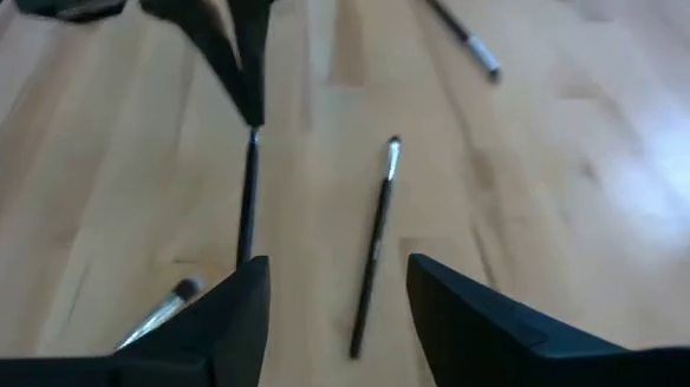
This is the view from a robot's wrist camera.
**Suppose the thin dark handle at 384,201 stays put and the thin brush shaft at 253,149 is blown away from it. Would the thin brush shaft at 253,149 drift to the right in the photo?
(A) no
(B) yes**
(A)

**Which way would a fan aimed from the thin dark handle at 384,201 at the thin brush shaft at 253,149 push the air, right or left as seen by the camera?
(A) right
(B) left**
(B)

